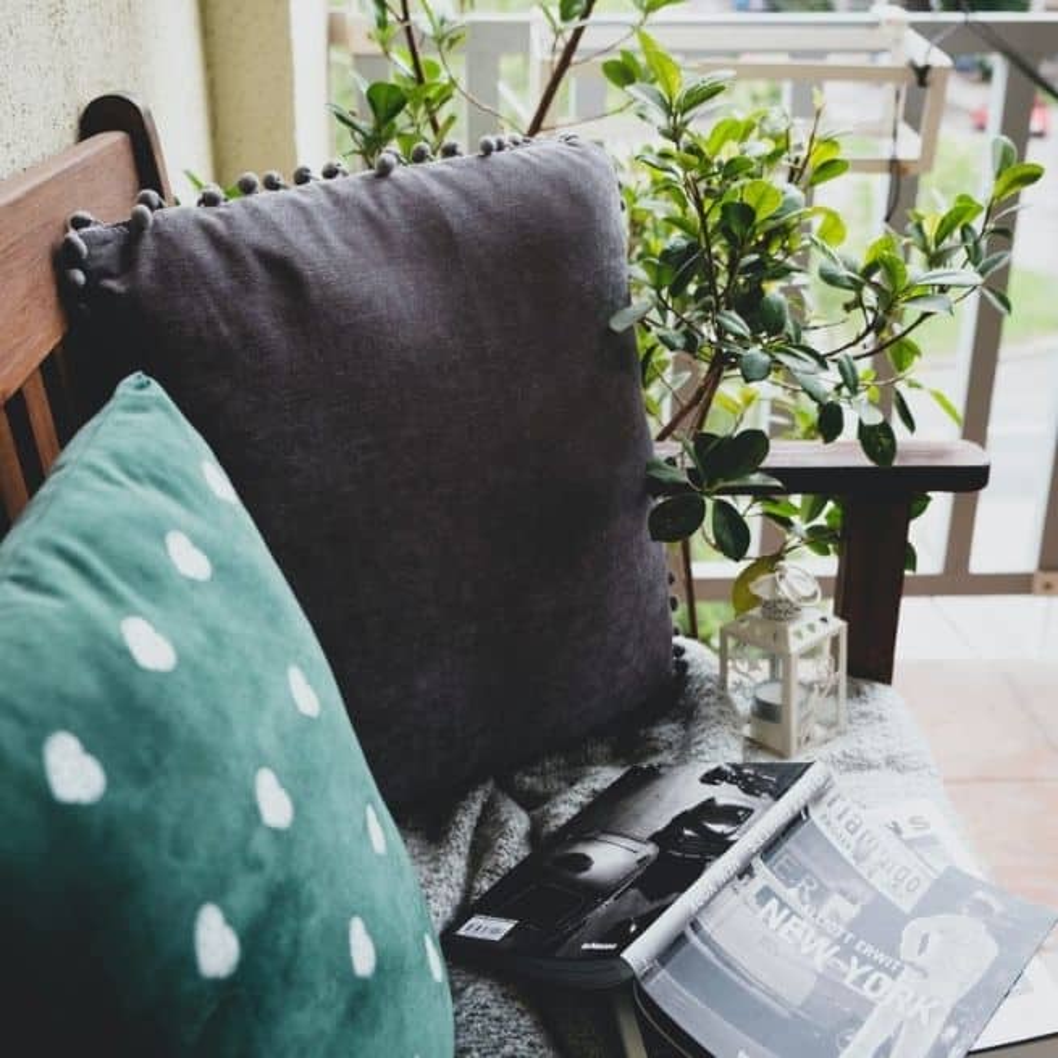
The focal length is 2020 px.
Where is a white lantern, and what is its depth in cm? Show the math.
Pixel: (787, 664)
Endpoints: (779, 564), (795, 755)
Size in the image = √((795 − 779)² + (755 − 564)²) = 192 px
Real size ≈ 15.5 cm
Distance from the camera = focal length × real size ÷ size in the image = 2020 × 15.5 ÷ 192 = 163.1 cm
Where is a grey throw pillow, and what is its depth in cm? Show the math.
Pixel: (425, 435)
Endpoints: (294, 193), (580, 730)
Size in the image = √((580 − 294)² + (730 − 193)²) = 608 px
Real size ≈ 44.3 cm
Distance from the camera = focal length × real size ÷ size in the image = 2020 × 44.3 ÷ 608 = 147.2 cm
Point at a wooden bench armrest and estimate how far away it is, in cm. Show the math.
Pixel: (869, 525)
Endpoints: (853, 441), (873, 677)
Size in the image = √((873 − 853)² + (677 − 441)²) = 237 px
Real size ≈ 19.4 cm
Distance from the camera = focal length × real size ÷ size in the image = 2020 × 19.4 ÷ 237 = 165.4 cm
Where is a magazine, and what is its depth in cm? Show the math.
Pixel: (630, 871)
Endpoints: (475, 961), (821, 768)
Size in the image = √((821 − 475)² + (961 − 768)²) = 396 px
Real size ≈ 27.4 cm
Distance from the camera = focal length × real size ÷ size in the image = 2020 × 27.4 ÷ 396 = 139.8 cm
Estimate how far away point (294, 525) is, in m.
1.407
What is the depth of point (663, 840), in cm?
142.5
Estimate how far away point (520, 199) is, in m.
1.511
